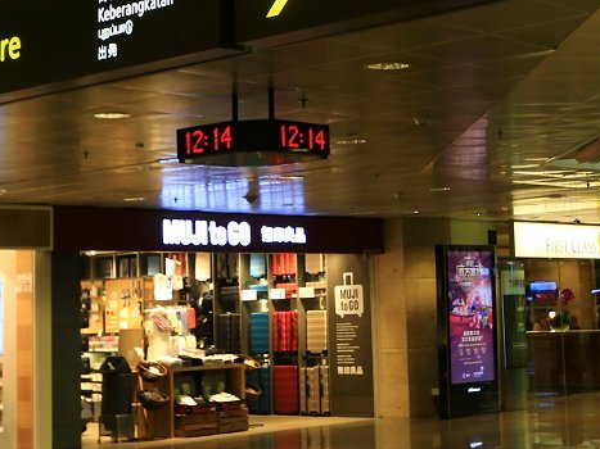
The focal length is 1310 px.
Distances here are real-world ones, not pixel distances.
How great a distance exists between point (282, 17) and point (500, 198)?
13060 mm

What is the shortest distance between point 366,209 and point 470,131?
7.27 metres

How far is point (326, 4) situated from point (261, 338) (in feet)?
59.2

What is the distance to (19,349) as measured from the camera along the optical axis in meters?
16.6

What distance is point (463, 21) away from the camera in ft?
21.7

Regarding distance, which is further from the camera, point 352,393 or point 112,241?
point 352,393

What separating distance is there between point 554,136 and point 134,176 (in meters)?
4.34

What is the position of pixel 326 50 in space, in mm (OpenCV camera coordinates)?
(149, -963, 7207)

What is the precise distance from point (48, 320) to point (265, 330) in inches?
232

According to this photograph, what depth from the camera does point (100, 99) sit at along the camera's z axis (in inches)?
341

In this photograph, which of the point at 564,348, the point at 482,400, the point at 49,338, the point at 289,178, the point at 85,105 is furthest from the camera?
the point at 564,348

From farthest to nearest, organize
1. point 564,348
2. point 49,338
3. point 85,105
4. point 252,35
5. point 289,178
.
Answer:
point 564,348 → point 49,338 → point 289,178 → point 85,105 → point 252,35

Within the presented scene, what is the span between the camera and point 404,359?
19357mm

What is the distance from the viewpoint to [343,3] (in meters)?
3.88

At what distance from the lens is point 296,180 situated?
556 inches

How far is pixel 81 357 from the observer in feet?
61.6

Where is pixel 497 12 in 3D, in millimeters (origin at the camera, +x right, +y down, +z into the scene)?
(985, -1057, 6424)

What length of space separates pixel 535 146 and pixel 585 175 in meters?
2.48

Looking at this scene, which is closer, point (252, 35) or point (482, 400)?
point (252, 35)

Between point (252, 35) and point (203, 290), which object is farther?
point (203, 290)

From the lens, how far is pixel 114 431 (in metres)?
17.5

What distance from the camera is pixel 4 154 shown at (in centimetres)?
1159

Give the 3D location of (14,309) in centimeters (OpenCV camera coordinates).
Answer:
(-352, 104, 1666)
